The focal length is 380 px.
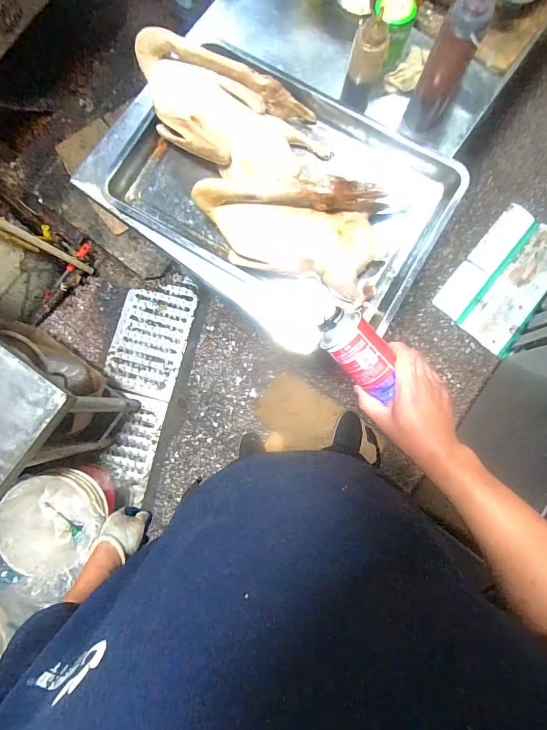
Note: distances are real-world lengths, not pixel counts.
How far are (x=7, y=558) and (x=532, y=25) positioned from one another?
1833 mm

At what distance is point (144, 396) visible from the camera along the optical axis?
58.41 inches

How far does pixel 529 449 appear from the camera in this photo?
100.9cm

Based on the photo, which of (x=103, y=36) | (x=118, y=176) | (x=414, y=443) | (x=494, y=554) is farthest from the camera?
(x=103, y=36)

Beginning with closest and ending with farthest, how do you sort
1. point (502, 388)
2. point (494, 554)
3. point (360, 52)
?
point (494, 554) < point (360, 52) < point (502, 388)

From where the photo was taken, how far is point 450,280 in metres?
1.510

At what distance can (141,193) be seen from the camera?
2.447 ft

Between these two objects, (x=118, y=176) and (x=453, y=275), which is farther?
(x=453, y=275)

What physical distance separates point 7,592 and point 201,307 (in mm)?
1075

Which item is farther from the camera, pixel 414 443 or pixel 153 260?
pixel 153 260

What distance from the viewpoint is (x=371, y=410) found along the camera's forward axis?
51.1cm

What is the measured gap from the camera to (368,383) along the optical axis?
500 millimetres

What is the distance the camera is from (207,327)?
1.495 metres

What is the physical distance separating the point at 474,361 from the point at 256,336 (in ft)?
2.789

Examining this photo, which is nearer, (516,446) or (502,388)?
(516,446)

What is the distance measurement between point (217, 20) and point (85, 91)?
103.2cm

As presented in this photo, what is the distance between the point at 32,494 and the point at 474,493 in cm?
128.6

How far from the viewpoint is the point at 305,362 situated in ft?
4.930

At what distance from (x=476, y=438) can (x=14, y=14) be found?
2050 millimetres

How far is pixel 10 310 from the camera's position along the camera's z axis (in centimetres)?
135.3

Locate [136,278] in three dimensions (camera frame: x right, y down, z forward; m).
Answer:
(-0.564, -0.356, 1.562)

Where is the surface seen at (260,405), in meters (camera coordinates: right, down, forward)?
(-0.051, 0.160, 1.476)

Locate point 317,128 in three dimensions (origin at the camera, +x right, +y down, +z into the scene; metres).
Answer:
(0.087, -0.467, 0.746)
